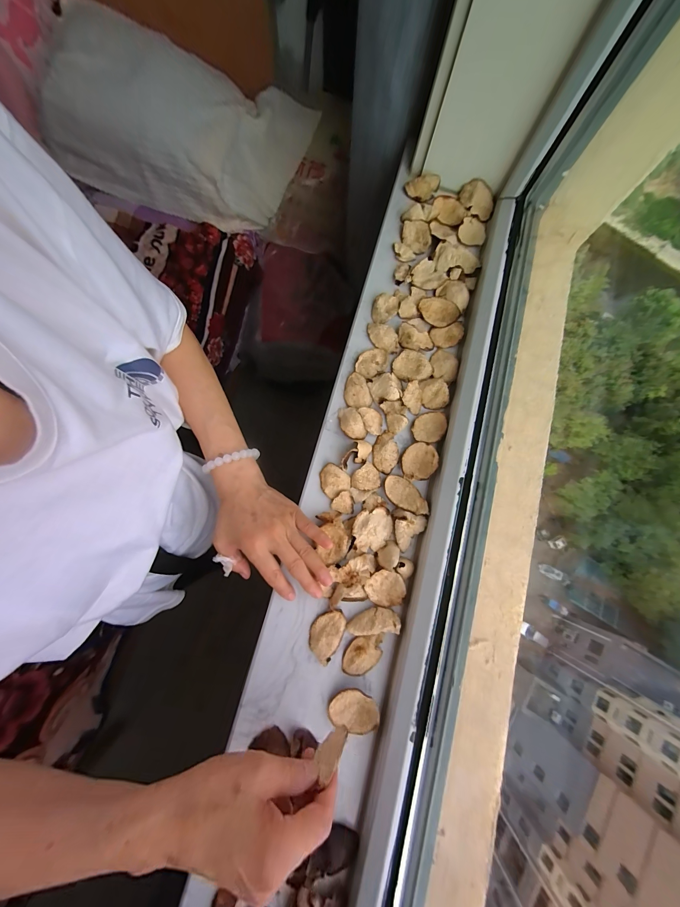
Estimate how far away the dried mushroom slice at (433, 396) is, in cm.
39.2
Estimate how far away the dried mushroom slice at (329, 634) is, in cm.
33.0
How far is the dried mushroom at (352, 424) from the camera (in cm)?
37.8
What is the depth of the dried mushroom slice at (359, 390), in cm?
38.8
